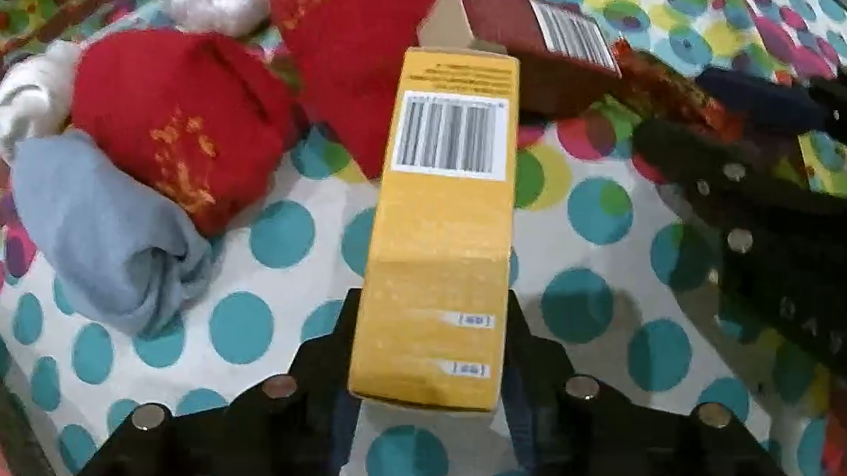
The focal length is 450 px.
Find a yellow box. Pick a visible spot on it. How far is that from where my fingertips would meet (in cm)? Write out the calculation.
Where the fingertips would meet: pixel (429, 297), depth ~ 13.1 cm
Yellow box: pixel (431, 321), depth ~ 8.5 cm
Forward = object depth - fingertip depth = 8.5 - 13.1 = -4.6 cm
Right of the fingertips ~ 0.0 cm
Down from the fingertips ~ -0.7 cm
Total distance = sqrt(forward**2 + right**2 + down**2) = sqrt((-4.6)**2 + 0.0**2 + (-0.7)**2) = 4.7 cm
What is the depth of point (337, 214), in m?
0.151
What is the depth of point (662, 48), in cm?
17.8
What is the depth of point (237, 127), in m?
0.130
